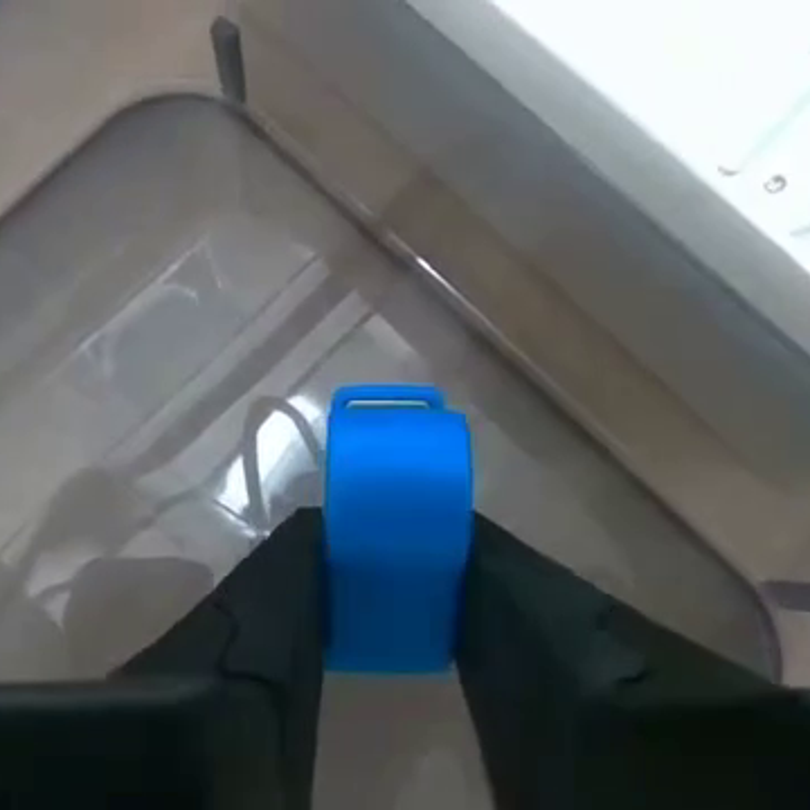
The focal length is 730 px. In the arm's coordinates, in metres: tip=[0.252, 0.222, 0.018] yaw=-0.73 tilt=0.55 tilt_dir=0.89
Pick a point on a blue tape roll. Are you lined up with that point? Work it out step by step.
Blue tape roll: at (399, 442)
Going straight down, the gripper lands at: (393, 539)
Offset right in the image ≈ 0.000 m
Offset up in the image ≈ 0.012 m
Image right, in the arm's axes = (cos(yaw), sin(yaw)) = (cos(-0.73), sin(-0.73)) = (0.745, -0.667)
Image up, in the arm's axes = (-sin(yaw), cos(yaw)) = (0.667, 0.745)
Move = offset right · image right + offset up · image up = 0.000 · (0.745, -0.667) + 0.012 · (0.667, 0.745) = (0.008, 0.009) m
Goal = tip + move = (0.252, 0.222) + (0.008, 0.009) = (0.260, 0.231) m
Length of the move = √(0.008² + 0.009²) = 0.012 m
Lined up (within 0.02 m)? 0.012 < 0.02, so yes
